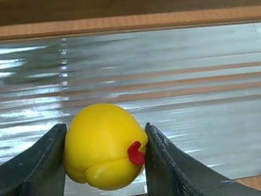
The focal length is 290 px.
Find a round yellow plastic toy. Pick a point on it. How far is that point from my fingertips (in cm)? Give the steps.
Where the fingertips would meet: at (105, 130), depth ~ 14.9 cm
Round yellow plastic toy: at (103, 147), depth ~ 11.1 cm
Forward = object depth - fingertip depth = 11.1 - 14.9 = -3.8 cm
Right of the fingertips ~ -0.1 cm
Down from the fingertips ~ 0.2 cm
Total distance = sqrt(forward**2 + right**2 + down**2) = sqrt((-3.8)**2 + (-0.1)**2 + 0.2**2) = 3.8 cm
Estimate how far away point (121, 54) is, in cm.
29.4
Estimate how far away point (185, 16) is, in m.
0.201
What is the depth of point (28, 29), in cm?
18.7
